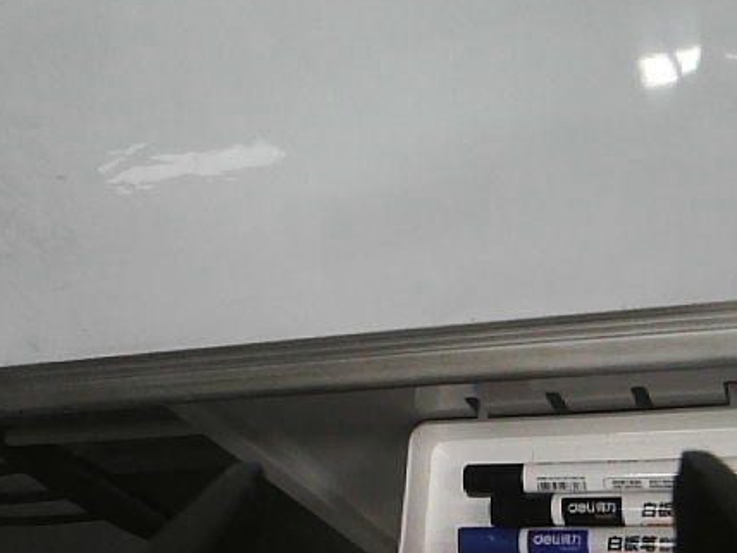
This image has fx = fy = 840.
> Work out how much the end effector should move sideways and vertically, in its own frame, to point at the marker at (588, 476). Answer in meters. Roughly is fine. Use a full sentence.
It's 0.06 m right and 0.15 m down in the gripper's frame.
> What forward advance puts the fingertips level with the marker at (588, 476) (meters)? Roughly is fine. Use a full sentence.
The along-axis distance from the fingertips to the marker at (588, 476) works out to 0.24 m.
